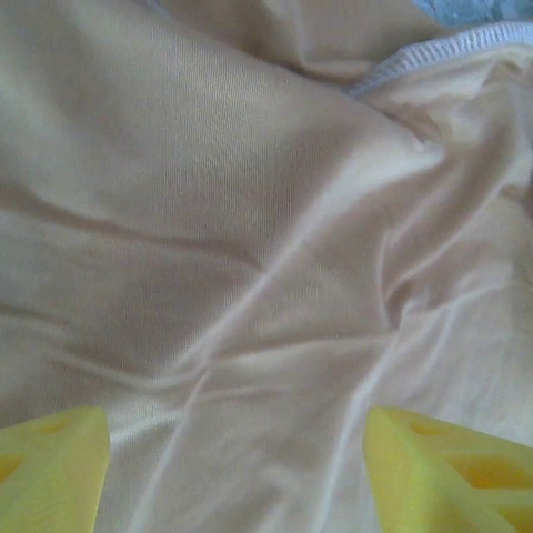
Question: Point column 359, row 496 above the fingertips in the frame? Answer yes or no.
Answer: No

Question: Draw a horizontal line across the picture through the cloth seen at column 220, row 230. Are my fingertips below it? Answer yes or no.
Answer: Yes

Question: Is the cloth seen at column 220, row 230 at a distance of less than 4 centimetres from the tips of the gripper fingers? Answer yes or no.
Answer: No

